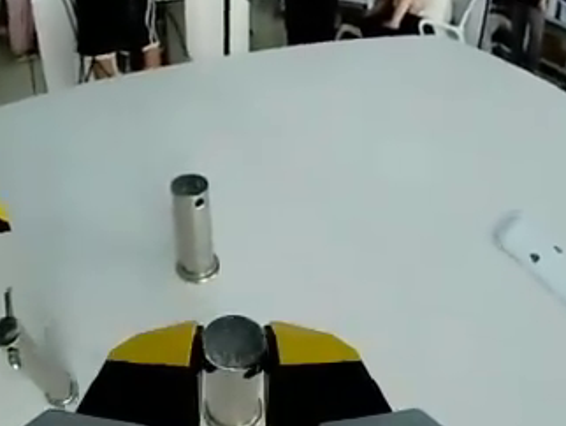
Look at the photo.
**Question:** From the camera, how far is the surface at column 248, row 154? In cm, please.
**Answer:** ~31.7 cm

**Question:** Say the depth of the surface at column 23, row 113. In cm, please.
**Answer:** ~34.7 cm

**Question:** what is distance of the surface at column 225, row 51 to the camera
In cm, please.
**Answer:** ~187.8 cm

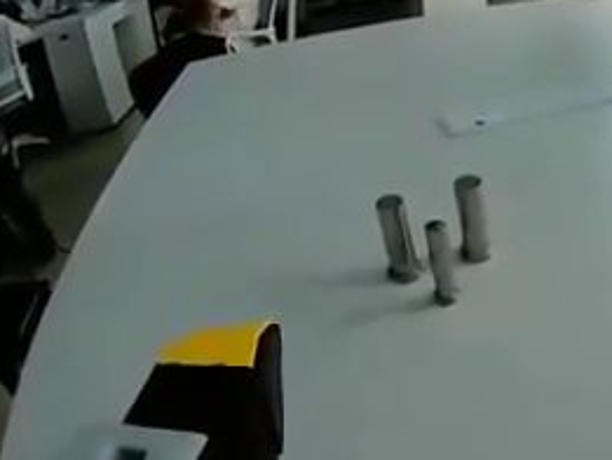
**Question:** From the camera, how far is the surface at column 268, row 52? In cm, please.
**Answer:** ~100.8 cm

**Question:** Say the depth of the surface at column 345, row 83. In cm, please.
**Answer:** ~74.7 cm

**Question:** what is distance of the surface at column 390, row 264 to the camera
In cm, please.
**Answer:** ~36.4 cm

